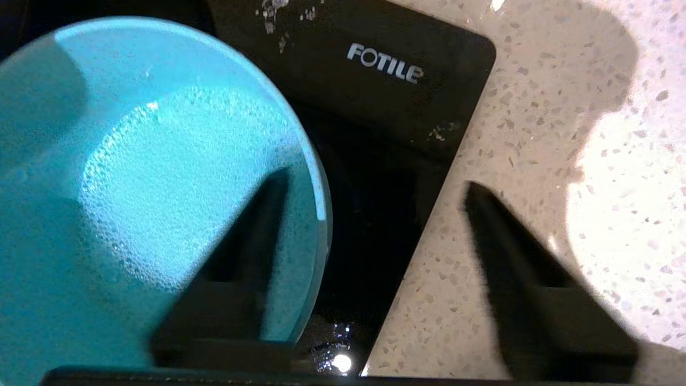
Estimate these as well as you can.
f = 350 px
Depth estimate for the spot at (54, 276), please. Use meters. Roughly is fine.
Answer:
~0.14 m
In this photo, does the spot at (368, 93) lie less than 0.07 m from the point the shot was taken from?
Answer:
no
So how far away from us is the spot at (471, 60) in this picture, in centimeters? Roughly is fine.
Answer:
~14 cm
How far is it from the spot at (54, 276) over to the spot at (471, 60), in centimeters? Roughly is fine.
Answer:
~19 cm
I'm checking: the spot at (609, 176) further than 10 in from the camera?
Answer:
no
